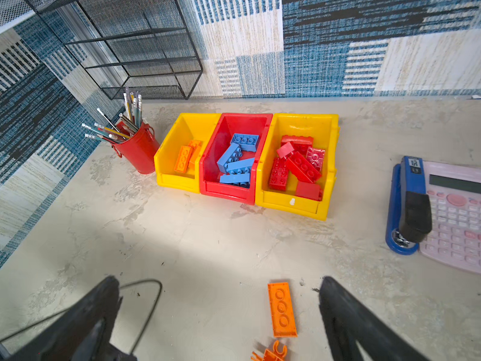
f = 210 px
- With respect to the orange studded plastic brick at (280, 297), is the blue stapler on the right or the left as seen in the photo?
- right
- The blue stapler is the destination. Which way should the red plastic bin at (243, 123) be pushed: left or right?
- right
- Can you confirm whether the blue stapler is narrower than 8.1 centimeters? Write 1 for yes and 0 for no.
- 1
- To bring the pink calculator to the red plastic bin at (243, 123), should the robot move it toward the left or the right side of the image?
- left
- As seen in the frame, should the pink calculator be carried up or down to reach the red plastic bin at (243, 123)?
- up
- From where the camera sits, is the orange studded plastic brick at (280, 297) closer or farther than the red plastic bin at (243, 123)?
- closer
